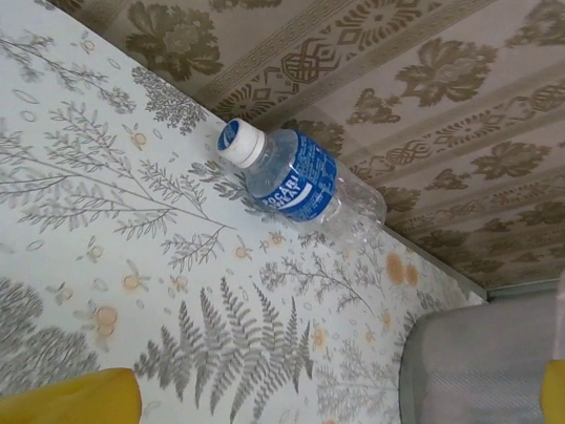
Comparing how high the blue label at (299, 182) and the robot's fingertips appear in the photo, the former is higher.
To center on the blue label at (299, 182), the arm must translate left.
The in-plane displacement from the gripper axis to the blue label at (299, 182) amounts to 2.4 centimeters left and 2.6 centimeters down.
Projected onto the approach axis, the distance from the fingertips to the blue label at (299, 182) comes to 22.1 centimeters.
